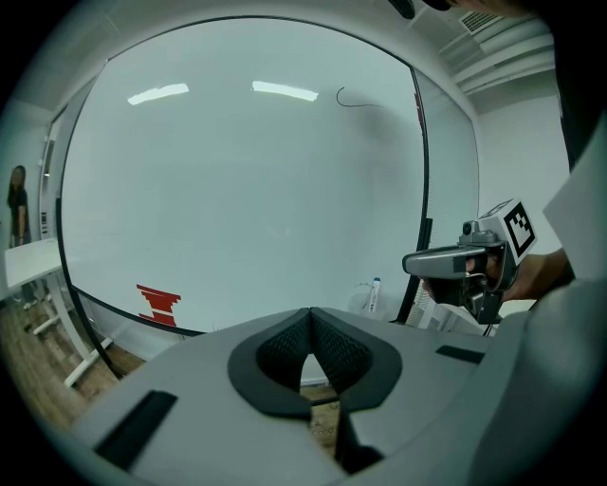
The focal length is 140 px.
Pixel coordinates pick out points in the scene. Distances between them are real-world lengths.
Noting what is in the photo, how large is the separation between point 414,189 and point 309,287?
354 mm

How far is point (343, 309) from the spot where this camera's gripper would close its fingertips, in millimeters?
245

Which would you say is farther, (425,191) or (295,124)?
(425,191)

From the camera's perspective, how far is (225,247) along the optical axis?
235 millimetres

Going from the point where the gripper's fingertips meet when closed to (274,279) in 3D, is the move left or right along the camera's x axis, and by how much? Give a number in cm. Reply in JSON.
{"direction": "left", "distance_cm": 6.5}

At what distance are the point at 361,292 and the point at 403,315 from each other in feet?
0.66

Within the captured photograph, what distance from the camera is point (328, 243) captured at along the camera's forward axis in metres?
0.28

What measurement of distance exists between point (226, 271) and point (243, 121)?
275 millimetres

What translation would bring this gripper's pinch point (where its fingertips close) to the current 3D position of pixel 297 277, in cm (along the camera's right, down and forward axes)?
(-2.2, 1.7, 16.4)

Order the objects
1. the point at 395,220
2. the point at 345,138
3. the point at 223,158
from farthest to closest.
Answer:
the point at 395,220 > the point at 345,138 > the point at 223,158

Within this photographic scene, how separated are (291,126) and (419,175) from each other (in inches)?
13.34

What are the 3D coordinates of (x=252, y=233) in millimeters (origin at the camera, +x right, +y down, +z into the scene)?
(-91, -15, 242)

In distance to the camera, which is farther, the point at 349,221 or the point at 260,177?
the point at 349,221

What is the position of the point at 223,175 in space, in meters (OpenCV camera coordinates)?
(-0.139, -0.114, 0.214)

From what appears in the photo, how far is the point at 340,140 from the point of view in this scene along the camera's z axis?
0.800ft

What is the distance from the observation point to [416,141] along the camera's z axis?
0.922ft

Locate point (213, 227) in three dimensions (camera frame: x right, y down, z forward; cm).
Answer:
(-15.8, -2.5, 22.5)

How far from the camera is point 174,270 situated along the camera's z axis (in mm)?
219

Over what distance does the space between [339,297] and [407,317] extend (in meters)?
0.27

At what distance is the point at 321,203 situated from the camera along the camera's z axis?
25.9 cm

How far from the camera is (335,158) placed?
0.25 m

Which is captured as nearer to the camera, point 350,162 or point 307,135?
point 307,135

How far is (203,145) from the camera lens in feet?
0.64

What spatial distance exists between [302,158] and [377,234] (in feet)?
0.73

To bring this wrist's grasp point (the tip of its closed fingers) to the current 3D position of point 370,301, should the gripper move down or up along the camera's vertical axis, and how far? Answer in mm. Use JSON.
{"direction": "down", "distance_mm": 97}

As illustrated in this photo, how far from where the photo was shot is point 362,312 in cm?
32.8

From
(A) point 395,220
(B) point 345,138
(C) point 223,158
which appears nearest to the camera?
(C) point 223,158
